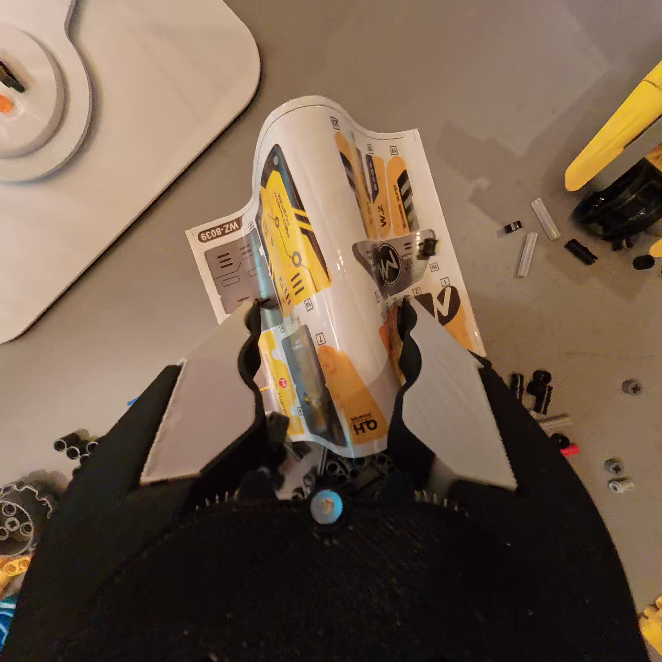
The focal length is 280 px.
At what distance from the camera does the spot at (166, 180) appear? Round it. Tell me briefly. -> It's about 0.15 meters away.
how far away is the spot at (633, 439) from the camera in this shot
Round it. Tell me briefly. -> Somewhere near 0.16 meters.
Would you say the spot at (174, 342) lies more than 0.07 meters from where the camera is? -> yes
